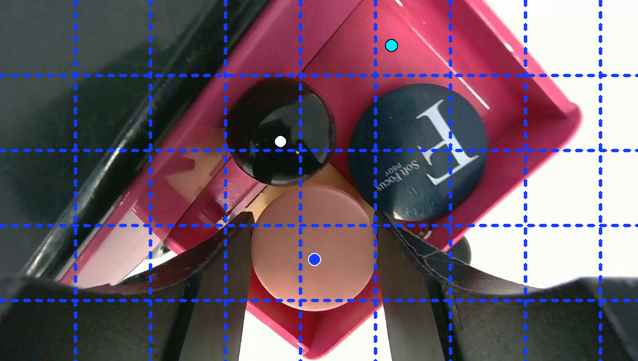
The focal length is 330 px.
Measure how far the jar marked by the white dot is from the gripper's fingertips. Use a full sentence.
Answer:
The straight-line distance between the gripper tips and the jar marked by the white dot is 7.6 centimeters.
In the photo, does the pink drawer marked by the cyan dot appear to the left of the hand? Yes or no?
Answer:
No.
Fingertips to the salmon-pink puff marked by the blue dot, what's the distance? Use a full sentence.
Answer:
The salmon-pink puff marked by the blue dot is located 2.3 centimeters from the end effector's fingertips.
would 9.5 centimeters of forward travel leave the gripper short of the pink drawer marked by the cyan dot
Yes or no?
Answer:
No.
